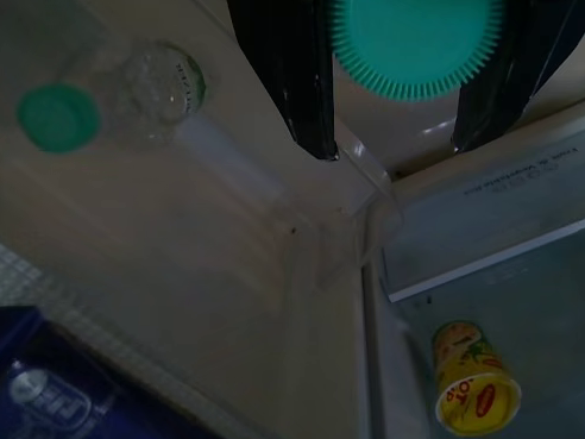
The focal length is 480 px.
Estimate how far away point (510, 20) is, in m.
0.072
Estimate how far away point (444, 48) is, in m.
0.075
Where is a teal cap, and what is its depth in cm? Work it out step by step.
Pixel: (416, 7)
Edge pixels: (331, 11), (507, 11)
Apparent size = 507 - 331 = 176 px
Real size ≈ 2.6 cm
Distance from the camera = focal length · real size / apparent size = 480 · 2.6 / 176 = 7.1 cm
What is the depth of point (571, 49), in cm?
7.6
